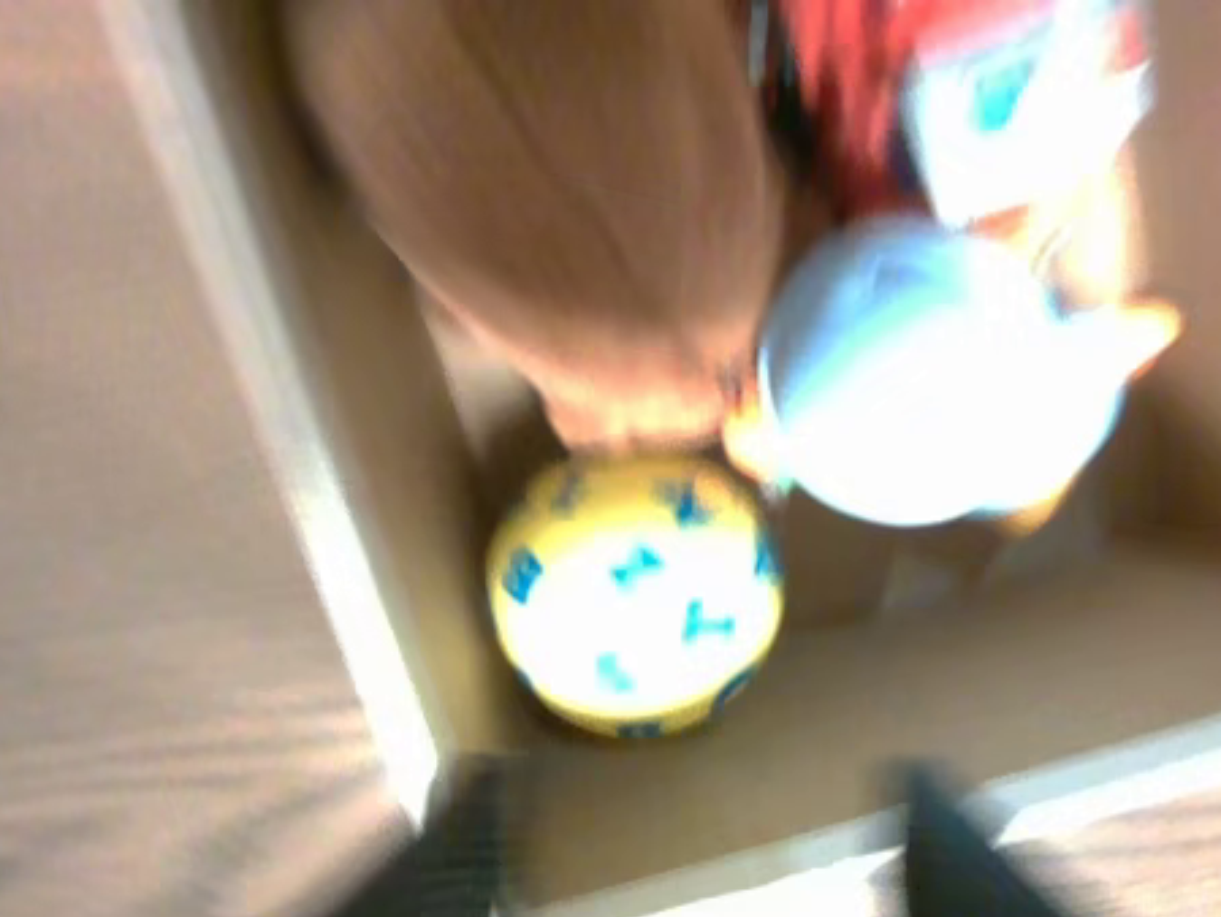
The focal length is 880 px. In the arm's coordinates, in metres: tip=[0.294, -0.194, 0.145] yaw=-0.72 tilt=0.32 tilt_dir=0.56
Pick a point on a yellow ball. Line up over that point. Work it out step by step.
Yellow ball: at (636, 581)
Spot straight below the gripper: (644, 595)
Gap right in the picture ≈ -0.002 m
Gap up in the picture ≈ 0.002 m
Picture right, in the arm's axes = (cos(yaw), sin(yaw)) = (cos(-0.72), sin(-0.72)) = (0.752, -0.659)
Picture up, in the arm's axes = (-sin(yaw), cos(yaw)) = (0.659, 0.752)
Move = gap right × picture right + gap up × picture up = -0.002 × (0.752, -0.659) + 0.002 × (0.659, 0.752) = (0.000, 0.003) m
Goal = tip + move = (0.294, -0.194) + (0.000, 0.003) = (0.294, -0.191) m
Distance to move = √(0.000² + 0.003²) = 0.003 m
Lined up before the move (within 0.02 m)? 0.003 < 0.02, so yes
